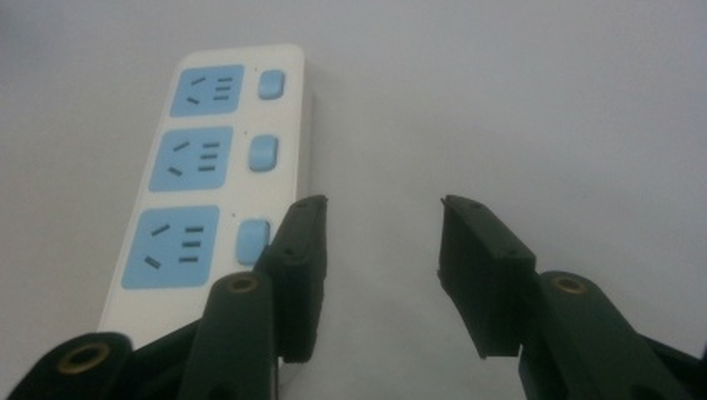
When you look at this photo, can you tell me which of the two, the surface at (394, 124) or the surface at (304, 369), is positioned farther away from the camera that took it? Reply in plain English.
It would be the surface at (394, 124).
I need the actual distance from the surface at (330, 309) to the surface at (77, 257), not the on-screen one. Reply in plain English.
They're about 5.1 in apart.
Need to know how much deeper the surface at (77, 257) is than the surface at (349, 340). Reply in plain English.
0.9 in.
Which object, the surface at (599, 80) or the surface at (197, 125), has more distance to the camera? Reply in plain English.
The surface at (599, 80) is the more distant one.
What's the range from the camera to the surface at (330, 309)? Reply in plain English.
6.3 in or so.
